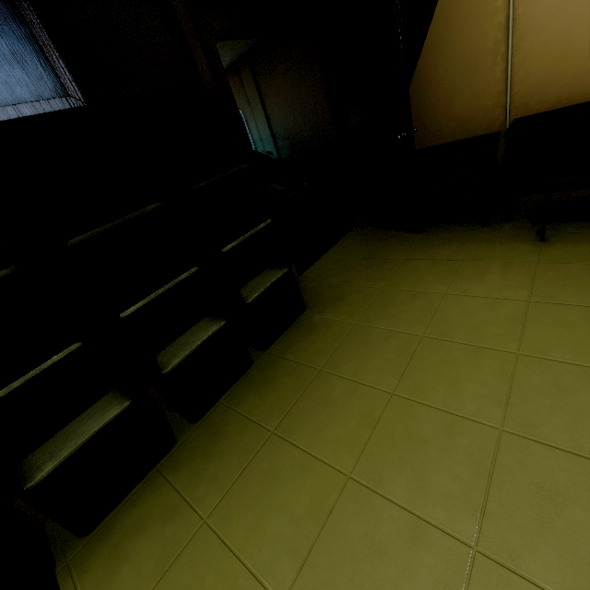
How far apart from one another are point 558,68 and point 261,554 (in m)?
3.96

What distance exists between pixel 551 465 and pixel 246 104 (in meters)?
7.46

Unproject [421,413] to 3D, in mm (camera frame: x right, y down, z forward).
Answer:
(639, 598, 1488)

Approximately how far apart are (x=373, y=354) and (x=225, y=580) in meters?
1.32

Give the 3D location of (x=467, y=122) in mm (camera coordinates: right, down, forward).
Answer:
(1761, -1761, 3006)

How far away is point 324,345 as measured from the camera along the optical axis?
7.09ft

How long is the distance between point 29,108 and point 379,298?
2393 mm

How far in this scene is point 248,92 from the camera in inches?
244

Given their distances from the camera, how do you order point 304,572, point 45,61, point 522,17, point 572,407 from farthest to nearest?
point 522,17 > point 45,61 > point 572,407 > point 304,572

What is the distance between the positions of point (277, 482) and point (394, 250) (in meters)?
2.42

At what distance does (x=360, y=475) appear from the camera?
1334 millimetres

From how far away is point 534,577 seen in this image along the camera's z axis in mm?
923

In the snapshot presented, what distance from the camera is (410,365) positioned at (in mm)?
1762

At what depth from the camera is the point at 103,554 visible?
140cm

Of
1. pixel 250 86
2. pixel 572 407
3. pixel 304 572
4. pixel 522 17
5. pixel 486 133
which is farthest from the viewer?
pixel 250 86

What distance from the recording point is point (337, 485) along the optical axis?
1328mm

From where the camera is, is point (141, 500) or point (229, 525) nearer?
point (229, 525)

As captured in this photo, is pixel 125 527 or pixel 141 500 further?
pixel 141 500

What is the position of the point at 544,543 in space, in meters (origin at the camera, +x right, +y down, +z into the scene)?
(0.83, 0.82, 0.98)

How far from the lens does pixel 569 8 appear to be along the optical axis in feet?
7.41

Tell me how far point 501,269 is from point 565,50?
189 cm

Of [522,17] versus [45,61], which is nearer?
[45,61]

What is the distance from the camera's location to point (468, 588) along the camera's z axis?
0.95m
